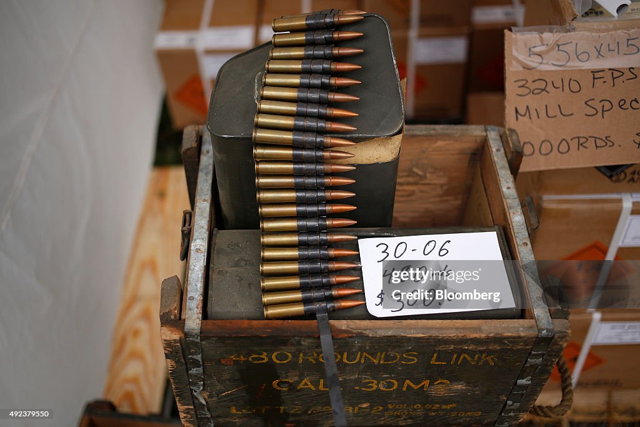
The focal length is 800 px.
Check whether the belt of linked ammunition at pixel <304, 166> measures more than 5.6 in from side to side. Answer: No
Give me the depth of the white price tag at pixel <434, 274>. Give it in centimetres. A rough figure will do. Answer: Approx. 70 cm
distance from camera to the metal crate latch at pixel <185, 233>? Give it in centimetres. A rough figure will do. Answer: Approx. 75 cm
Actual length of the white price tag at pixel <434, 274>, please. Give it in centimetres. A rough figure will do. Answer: Approx. 13 cm
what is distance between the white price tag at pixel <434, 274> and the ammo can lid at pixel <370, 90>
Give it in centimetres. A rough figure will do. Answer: Approx. 17 cm
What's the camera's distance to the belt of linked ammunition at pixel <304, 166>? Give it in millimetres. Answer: Approx. 705 mm
